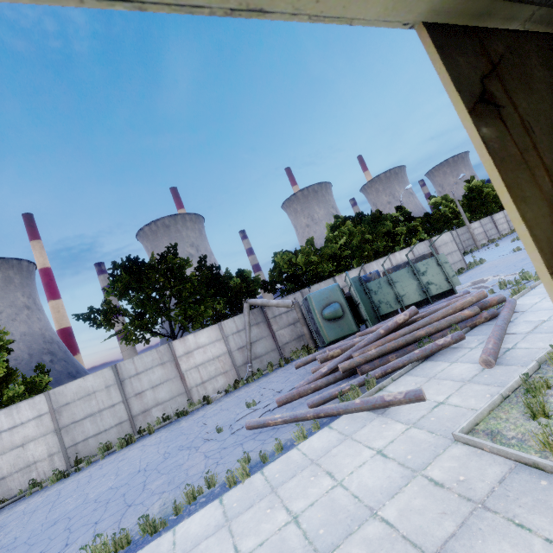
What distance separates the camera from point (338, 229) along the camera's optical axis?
23516 millimetres

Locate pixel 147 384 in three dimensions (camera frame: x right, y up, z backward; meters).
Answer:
(-6.89, -5.74, -14.74)

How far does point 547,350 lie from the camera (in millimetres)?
6391

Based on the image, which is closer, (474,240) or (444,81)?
(444,81)

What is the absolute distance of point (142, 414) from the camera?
14.3m

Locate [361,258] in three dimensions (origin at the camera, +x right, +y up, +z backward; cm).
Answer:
(671, 140, -2180)

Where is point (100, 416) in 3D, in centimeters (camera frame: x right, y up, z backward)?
(-868, -693, -1366)

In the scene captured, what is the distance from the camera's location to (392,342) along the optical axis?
989cm

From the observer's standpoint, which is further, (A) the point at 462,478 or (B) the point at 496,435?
(B) the point at 496,435

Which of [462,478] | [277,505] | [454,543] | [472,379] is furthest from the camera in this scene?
[472,379]

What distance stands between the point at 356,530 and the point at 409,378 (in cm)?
501

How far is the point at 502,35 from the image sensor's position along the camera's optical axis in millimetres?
816

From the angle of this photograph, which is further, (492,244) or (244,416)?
(492,244)

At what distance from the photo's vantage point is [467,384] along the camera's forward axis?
6.61 m

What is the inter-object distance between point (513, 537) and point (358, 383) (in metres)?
5.50

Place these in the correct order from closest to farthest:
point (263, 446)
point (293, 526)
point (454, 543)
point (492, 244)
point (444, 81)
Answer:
point (444, 81), point (454, 543), point (293, 526), point (263, 446), point (492, 244)

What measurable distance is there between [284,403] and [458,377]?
551 cm

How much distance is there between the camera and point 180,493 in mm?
6922

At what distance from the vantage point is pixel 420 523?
375cm

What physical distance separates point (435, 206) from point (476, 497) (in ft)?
161

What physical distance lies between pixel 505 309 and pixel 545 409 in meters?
6.15

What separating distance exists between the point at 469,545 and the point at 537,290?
11870mm

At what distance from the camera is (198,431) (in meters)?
10.9
